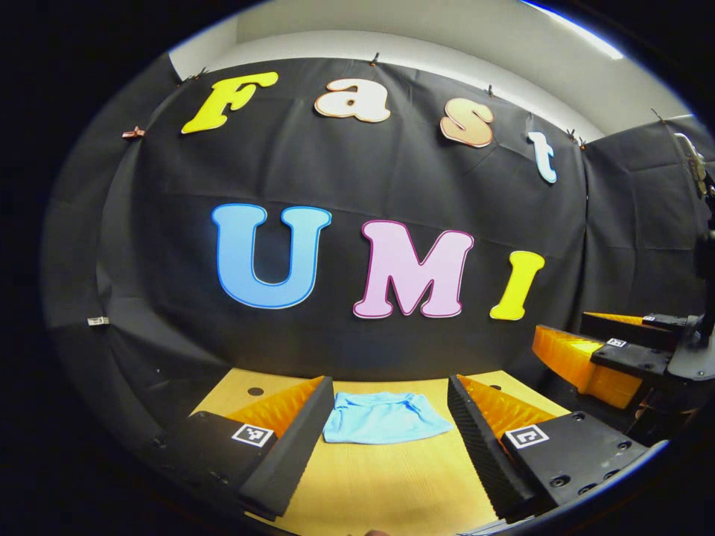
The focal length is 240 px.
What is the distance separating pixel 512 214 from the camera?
2.261ft

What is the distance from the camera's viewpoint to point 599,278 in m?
0.640

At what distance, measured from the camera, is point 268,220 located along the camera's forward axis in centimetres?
59.9

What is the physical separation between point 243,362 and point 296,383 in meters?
0.208

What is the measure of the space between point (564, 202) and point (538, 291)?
18.03 inches

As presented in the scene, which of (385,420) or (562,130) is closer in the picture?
(385,420)

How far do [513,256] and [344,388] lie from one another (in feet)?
2.593

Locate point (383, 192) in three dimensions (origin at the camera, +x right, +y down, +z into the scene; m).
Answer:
(0.067, -0.238, 0.637)

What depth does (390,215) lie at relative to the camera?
0.646 m

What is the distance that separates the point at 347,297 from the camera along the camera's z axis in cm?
65.8

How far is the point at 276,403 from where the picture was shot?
101 millimetres

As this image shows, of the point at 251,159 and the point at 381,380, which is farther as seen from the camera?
the point at 381,380

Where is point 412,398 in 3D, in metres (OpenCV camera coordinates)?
(0.162, 0.493, 0.676)

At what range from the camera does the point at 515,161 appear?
2.196 feet

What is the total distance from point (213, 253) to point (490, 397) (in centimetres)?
69.1

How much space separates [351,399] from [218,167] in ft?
2.947

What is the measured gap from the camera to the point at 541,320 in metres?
0.760

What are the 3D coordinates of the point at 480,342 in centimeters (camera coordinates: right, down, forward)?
(44.4, 31.6, 76.4)

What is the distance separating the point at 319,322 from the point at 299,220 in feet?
1.052

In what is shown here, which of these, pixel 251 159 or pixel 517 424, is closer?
pixel 517 424

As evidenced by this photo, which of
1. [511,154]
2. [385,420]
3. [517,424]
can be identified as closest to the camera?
[517,424]

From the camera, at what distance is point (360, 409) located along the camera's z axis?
62.7cm

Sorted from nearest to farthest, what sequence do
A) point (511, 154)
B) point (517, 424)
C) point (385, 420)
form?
point (517, 424) → point (385, 420) → point (511, 154)
